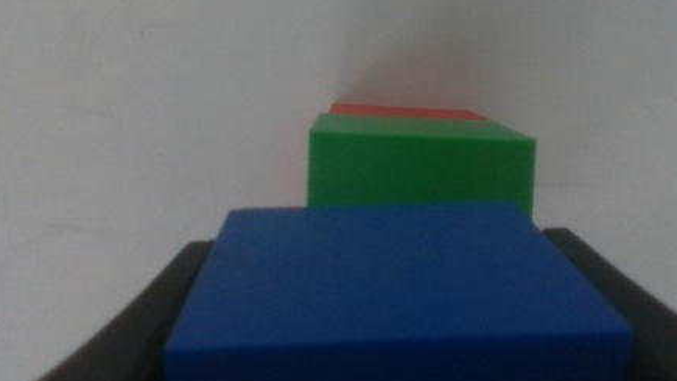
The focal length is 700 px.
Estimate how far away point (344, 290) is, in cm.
11.3
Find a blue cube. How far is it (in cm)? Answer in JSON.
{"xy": [419, 297], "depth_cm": 11.1}
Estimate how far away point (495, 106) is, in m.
0.261
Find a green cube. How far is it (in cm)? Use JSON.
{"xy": [391, 160], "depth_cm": 17.9}
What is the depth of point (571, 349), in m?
0.093
